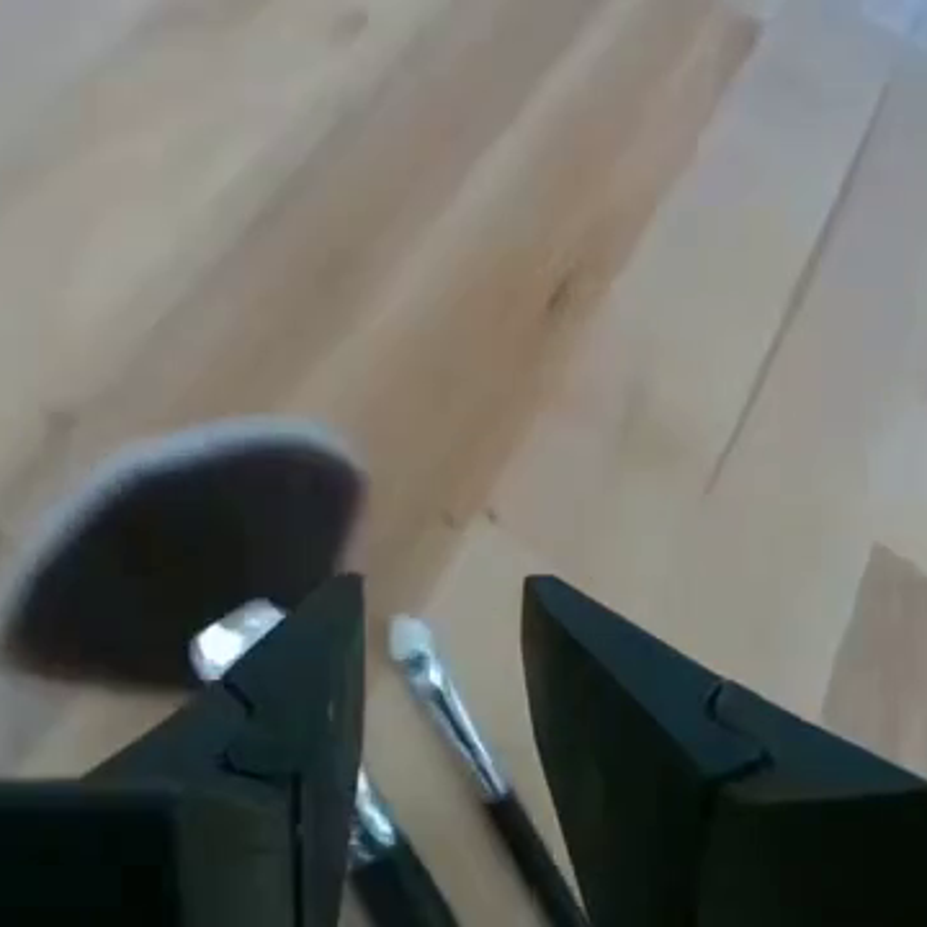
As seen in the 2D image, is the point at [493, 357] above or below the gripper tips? above
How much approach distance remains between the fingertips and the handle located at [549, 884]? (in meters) roughly 0.024 meters
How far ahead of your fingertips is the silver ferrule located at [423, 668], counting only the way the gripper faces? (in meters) roughly 0.045 meters
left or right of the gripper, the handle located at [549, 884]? right
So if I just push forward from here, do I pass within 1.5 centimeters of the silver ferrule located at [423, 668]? no
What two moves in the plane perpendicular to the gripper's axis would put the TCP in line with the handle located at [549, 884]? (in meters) 0.023 meters right, 0.071 meters down
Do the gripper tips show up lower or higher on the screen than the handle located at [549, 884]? higher
